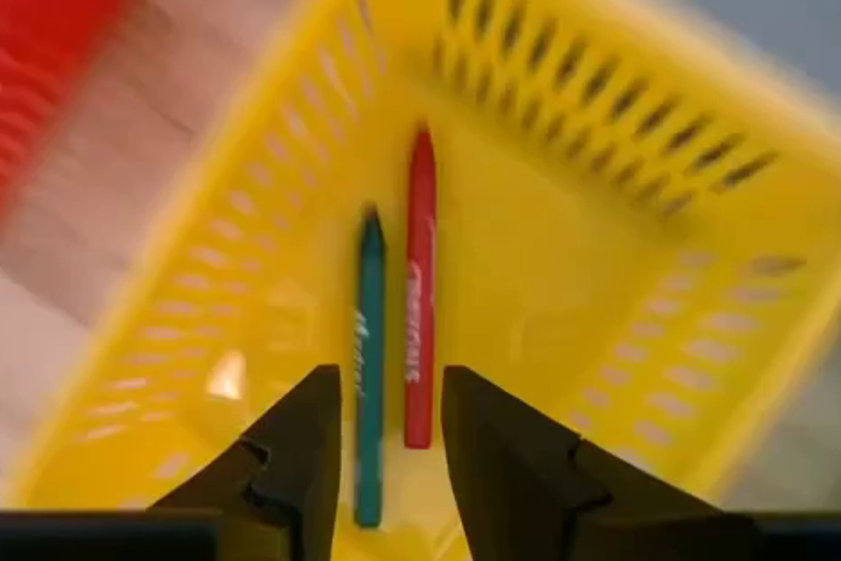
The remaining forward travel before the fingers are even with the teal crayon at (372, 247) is 6.1 centimeters.
